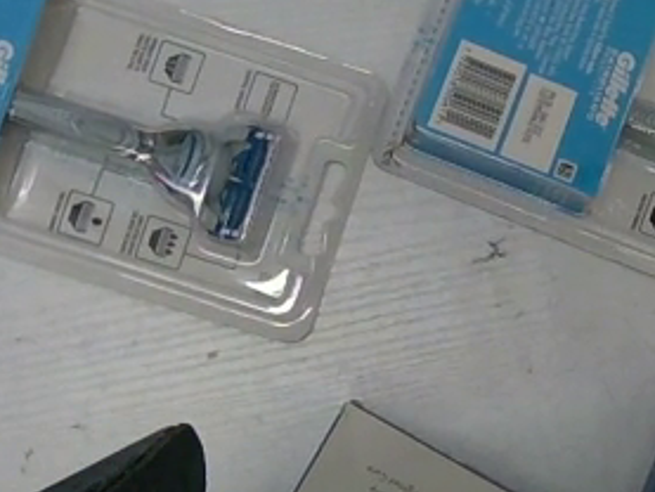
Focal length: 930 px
1. Less than 700 millimetres from the camera: is that where the surface at [613, 79] is?
Yep
2. Work out how far the surface at [568, 370] is from the camera's viewpoint.
Estimated at 328 millimetres.
3. So is the surface at [171, 152] further from the camera than 800 millimetres, would you say?
Nope
4. Distance, the surface at [171, 152] to the surface at [568, 370]?
Best guess: 158 millimetres.
5. How far does the surface at [575, 287] lie from the point of view of this shot?
333 millimetres, roughly.
6. Estimate the true distance between the surface at [575, 287] and the surface at [138, 329].
Estimated: 157 millimetres.
7. what depth is the surface at [131, 355] at
Somewhere near 339 millimetres.
8. What is the depth value of the surface at [138, 329]?
I'd say 340 millimetres.
